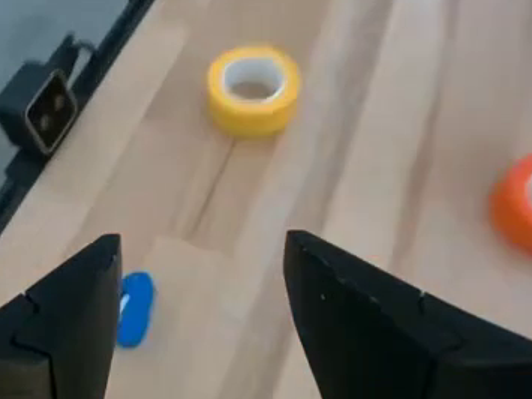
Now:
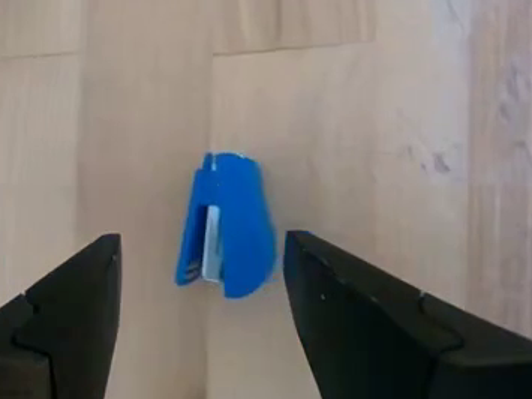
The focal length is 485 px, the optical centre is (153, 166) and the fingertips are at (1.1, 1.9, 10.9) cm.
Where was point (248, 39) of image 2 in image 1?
[177, 232]
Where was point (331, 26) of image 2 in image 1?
[216, 243]
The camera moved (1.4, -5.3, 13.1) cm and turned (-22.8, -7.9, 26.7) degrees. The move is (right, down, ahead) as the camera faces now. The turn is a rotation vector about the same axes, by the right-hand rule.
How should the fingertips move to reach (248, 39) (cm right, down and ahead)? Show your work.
Same point in image 1: (177, 232)
Lens distortion: small
Corrected for the turn = (177, 232) rotated by (22.8, 7.9, -26.7) degrees = (228, 7)
Disparity in y = 7 - 39 = -32 px
Pixels from centre = 7 - 166 = -159 px
Depth = (focal length * move down - pixels from centre * move ahead) / disparity = (485 * (-5.3) - (-159) * 13.1) / (-32) = (-2570.5 - (-2082.9)) / (-32) = -487.6 / (-32) = 15.2 cm
Right of the camera = (x - centre x) * depth / focal length = (248 - 153) * 15.2 / 485 = 3.0 cm
Down from the camera = (y - centre y) * depth / focal length = (39 - 166) * 15.2 / 485 = -4.0 cm
Offset = (right, down, depth) - fingertips = (3.0, -4.0, 15.2) - (1.1, 1.9, 10.9) = (1.9, -5.9, 4.3) cm
Is that point where the fingertips would close? no
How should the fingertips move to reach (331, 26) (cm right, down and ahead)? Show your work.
Same point in image 1: (216, 243)
Lens distortion: small
Corrected for the turn = (216, 243) rotated by (22.8, 7.9, -26.7) degrees = (271, -3)
Disparity in x = 271 - 331 = -60 px
Pixels from centre = 271 - 153 = 118 px
Depth = (focal length * move right - pixels from centre * move ahead) / disparity = (485 * 1.4 - 118 * 13.1) / (-60) = (679 - 1545.8) / (-60) = -866.8 / (-60) = 14.4 cm
Right of the camera = (x - centre x) * depth / focal length = (331 - 153) * 14.4 / 485 = 5.3 cm
Down from the camera = (y - centre y) * depth / focal length = (26 - 166) * 14.4 / 485 = -4.2 cm
Offset = (right, down, depth) - fingertips = (5.3, -4.2, 14.4) - (1.1, 1.9, 10.9) = (4.2, -6.1, 3.5) cm
Is that point where the fingertips would close? no
